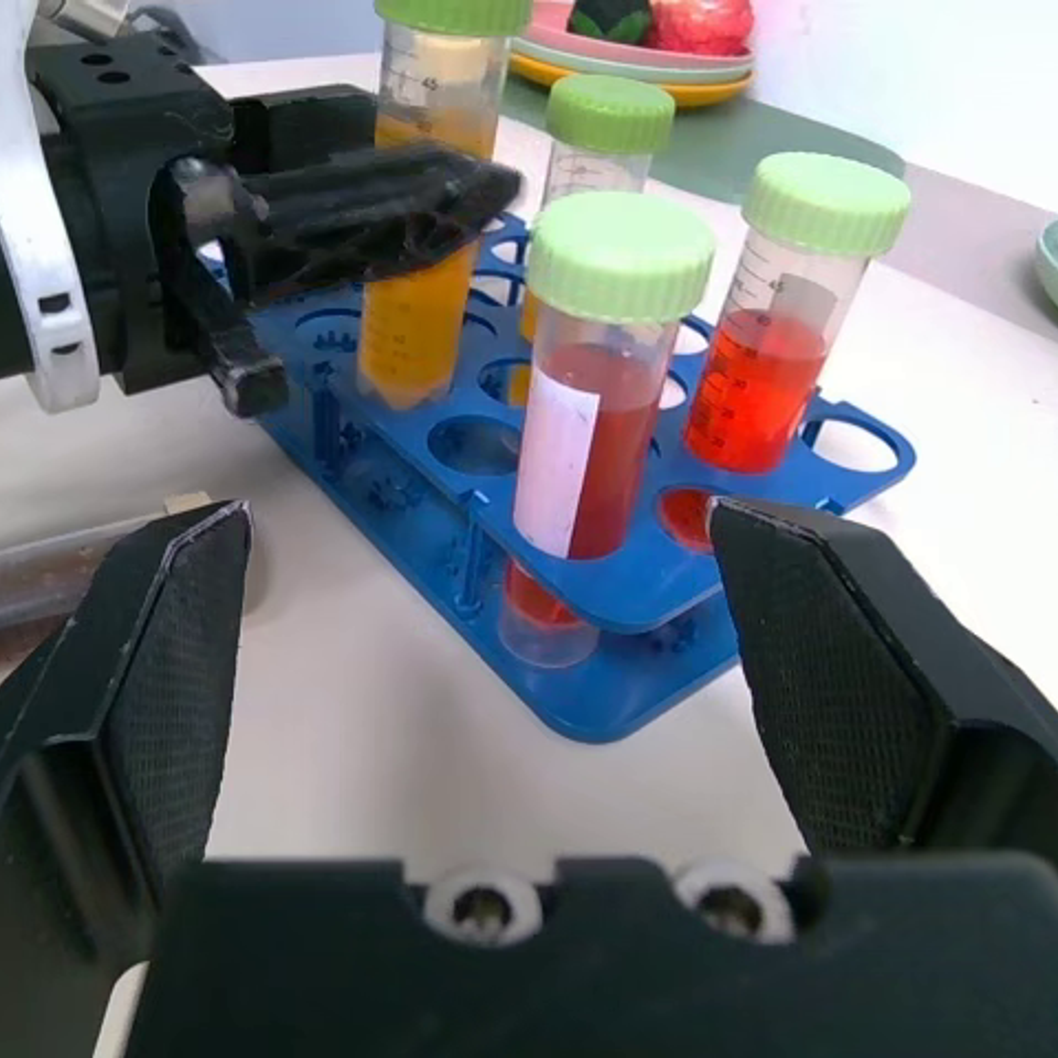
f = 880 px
Hey, could you tell me where the blank white label sits relative to the gripper camera? Give me x, y, z in cm, with the axes defined as x right, y forward, z up.
[3.1, 17.4, 1.9]
